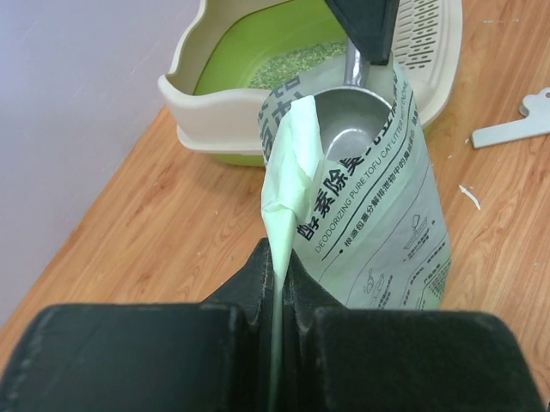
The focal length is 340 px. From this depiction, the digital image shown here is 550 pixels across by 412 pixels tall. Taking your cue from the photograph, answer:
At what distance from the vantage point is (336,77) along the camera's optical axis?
19.0 centimetres

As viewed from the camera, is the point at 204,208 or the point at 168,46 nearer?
the point at 204,208

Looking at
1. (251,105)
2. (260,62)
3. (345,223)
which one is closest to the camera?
(345,223)

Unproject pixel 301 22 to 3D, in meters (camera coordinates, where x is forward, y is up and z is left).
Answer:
(0.539, 0.302, -0.034)

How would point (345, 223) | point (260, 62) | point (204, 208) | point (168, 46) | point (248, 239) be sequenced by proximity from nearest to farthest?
1. point (345, 223)
2. point (248, 239)
3. point (204, 208)
4. point (260, 62)
5. point (168, 46)

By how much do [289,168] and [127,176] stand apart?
1.945ft

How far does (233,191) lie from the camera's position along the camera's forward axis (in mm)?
499

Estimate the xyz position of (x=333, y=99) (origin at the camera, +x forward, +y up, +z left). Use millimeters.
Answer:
(186, 61, -30)

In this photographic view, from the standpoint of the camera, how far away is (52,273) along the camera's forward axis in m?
0.598

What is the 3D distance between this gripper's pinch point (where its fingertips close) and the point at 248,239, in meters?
0.302

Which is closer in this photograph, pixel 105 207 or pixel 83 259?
pixel 83 259

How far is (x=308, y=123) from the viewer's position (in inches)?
4.84

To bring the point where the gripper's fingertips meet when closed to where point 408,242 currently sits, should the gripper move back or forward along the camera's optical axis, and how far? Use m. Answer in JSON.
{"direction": "forward", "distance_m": 0.044}

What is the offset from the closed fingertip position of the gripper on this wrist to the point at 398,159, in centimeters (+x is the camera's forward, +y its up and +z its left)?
(1.5, 4.3, -5.9)

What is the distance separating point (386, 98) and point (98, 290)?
1.724 ft

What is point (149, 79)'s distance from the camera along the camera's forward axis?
25.75 inches

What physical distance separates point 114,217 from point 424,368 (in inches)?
25.28

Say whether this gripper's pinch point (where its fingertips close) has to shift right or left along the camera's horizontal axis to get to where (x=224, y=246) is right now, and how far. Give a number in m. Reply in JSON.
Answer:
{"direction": "left", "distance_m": 0.075}

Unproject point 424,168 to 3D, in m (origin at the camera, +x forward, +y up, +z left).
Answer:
(0.189, 0.023, -0.082)

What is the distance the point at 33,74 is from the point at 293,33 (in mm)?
413

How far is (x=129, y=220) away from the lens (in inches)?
22.57

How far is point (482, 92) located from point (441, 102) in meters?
0.123

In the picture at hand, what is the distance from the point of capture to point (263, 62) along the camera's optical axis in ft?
1.943

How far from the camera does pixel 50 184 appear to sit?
578mm

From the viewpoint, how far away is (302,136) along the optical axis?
0.122 metres

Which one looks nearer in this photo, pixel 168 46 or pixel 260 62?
pixel 260 62
